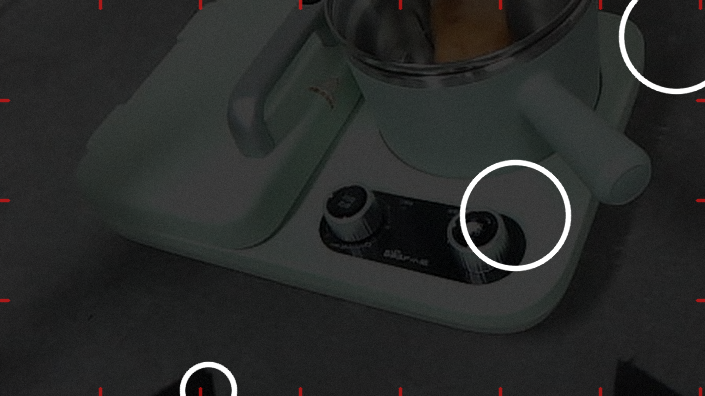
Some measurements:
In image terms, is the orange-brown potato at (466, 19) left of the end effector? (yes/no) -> No
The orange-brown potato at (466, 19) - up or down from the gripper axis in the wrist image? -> Up
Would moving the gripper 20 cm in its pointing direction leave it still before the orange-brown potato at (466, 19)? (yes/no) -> Yes
